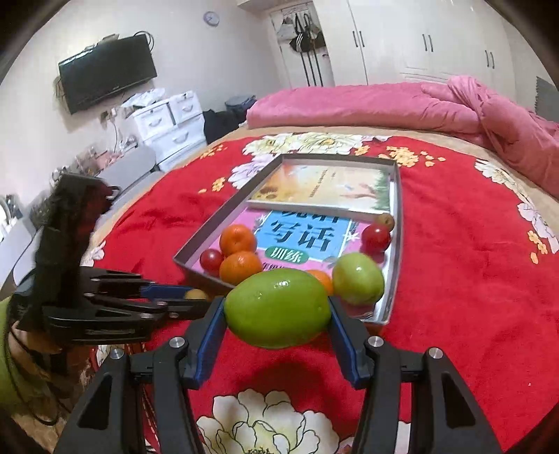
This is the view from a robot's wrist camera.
Q: How wide does the green fruit at x=280, y=308 measure? Measure in meters.
A: 0.052 metres
